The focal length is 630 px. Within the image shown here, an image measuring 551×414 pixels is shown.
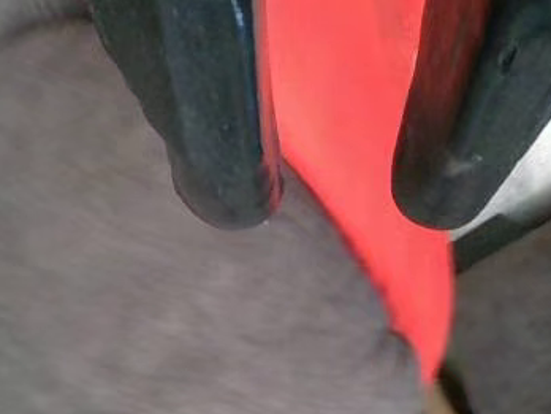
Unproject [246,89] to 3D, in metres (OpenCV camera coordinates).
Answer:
(-0.003, -0.012, 0.065)

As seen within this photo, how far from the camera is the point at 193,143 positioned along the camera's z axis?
0.073 meters

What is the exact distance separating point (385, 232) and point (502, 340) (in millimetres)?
612

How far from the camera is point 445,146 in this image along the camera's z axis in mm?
77

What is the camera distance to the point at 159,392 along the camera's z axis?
0.243 meters

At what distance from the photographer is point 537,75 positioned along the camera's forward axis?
2.40 inches

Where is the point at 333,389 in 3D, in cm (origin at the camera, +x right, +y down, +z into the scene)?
(2.5, 8.0, 27.2)

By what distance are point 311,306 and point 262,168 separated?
0.611ft

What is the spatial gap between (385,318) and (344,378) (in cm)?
4.4

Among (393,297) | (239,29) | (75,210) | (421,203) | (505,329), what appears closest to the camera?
(239,29)

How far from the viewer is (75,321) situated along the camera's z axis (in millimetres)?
234

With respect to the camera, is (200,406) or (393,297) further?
(393,297)

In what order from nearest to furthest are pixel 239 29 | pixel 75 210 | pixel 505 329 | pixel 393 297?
1. pixel 239 29
2. pixel 75 210
3. pixel 393 297
4. pixel 505 329

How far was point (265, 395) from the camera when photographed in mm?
256

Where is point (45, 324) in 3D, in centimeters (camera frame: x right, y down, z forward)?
(-8.4, 4.3, 23.4)

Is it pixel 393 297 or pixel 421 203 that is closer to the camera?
pixel 421 203

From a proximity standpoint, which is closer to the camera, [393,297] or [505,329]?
[393,297]

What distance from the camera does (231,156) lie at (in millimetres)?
76

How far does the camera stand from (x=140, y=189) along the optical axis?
23.4 centimetres

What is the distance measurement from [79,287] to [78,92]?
0.240 feet

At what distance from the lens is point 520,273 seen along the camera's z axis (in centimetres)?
89.7

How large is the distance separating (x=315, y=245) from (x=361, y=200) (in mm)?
47

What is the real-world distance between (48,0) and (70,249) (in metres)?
0.128
